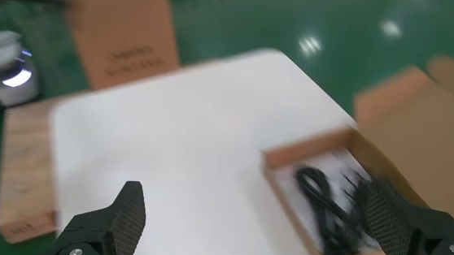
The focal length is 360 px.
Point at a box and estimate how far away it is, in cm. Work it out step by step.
Position in the image: (120, 12)
Edge pixels: (72, 34), (171, 14)
Apparent size = sqrt((171 - 72)^2 + (34 - 14)^2) = 101 px
True size: about 39.8 cm
Depth = focal length * true size / apparent size = 360 * 39.8 / 101 = 141.9 cm
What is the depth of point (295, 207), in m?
0.578
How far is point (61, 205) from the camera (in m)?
0.629
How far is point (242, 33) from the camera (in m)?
2.598
